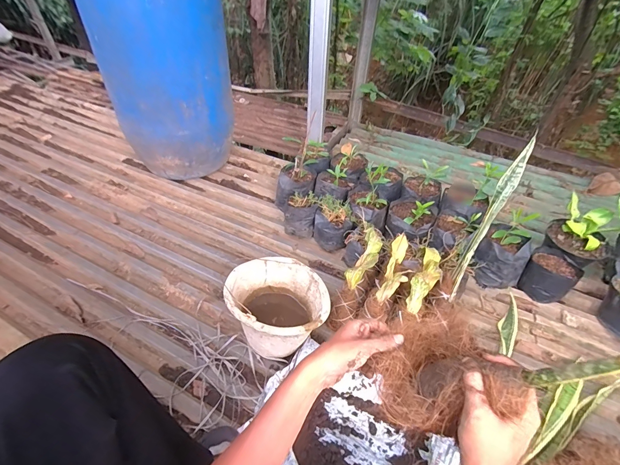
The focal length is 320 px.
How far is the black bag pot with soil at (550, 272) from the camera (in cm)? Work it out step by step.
Edge pixels: (564, 254), (531, 299)
Real size ≈ 17.1 cm
Size in the image = √((564 - 531)² + (299 - 254)²) = 56 px
Distance from the camera = focal length · real size / size in the image = 320 · 17.1 / 56 = 97.7 cm
